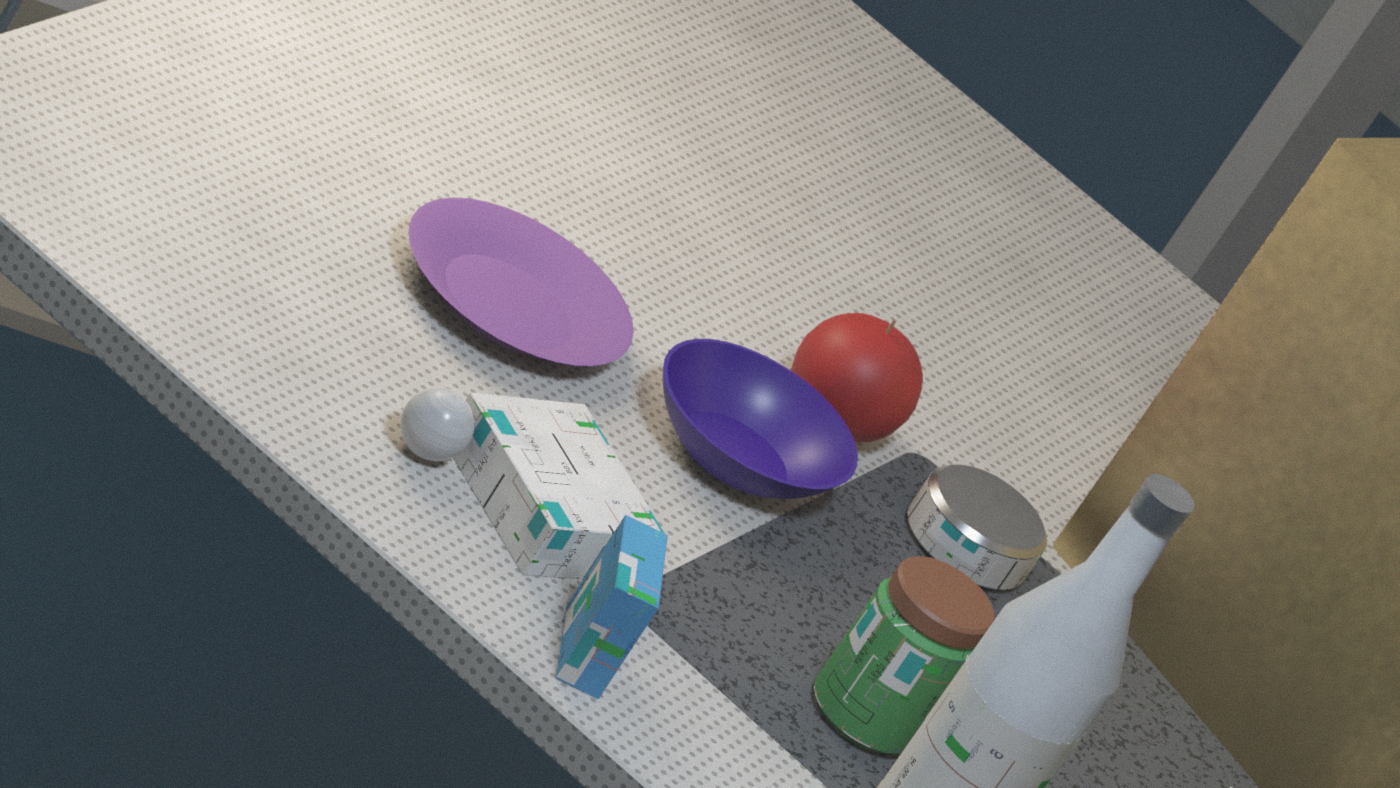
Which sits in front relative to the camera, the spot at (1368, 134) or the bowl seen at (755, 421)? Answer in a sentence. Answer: Weighing the spot at (1368, 134) against the bowl seen at (755, 421) for camera distance, the nearer is the bowl seen at (755, 421).
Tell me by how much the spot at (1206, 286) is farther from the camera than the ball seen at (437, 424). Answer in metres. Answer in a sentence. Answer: Measured from the camera, the spot at (1206, 286) sits behind the ball seen at (437, 424) by 2.00 m.
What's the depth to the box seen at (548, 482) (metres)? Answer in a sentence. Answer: The box seen at (548, 482) appears at a camera distance of 3.11 m.
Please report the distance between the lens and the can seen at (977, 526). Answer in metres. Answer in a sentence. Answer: Relative to the camera, the can seen at (977, 526) sits at a depth of 3.32 m.
